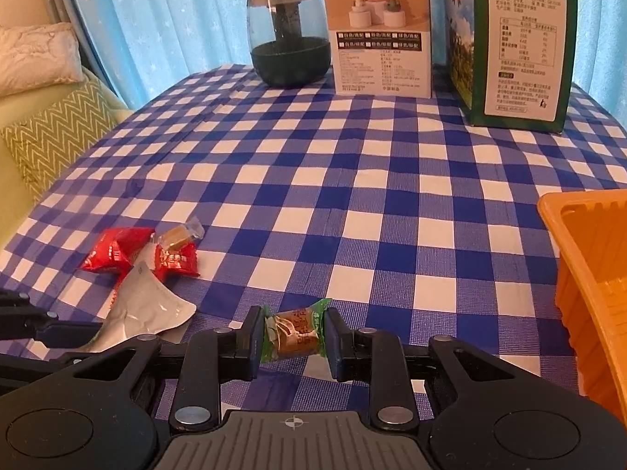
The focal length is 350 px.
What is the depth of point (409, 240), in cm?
24.1
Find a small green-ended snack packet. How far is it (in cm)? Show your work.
Pixel: (295, 333)
Endpoints: (293, 310), (298, 356)
Span in the image = √((298 − 293)² + (356 − 310)²) = 46 px
Actual span ≈ 1.9 cm
Distance = focal length × actual span / span in the image = 350 × 1.9 / 46 = 14.5 cm
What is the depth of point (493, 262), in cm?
21.3
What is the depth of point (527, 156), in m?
0.282
